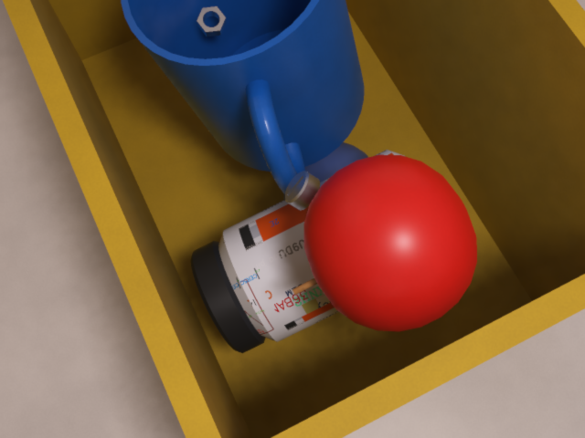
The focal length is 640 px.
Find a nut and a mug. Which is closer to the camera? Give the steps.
Nut: pixel (207, 14), depth ≈ 33.1 cm
Mug: pixel (281, 67), depth ≈ 26.0 cm
Depths: 26.0 < 33.1
Answer: mug
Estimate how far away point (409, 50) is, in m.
0.385
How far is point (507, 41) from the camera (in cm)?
28.7
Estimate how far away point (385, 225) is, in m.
0.211
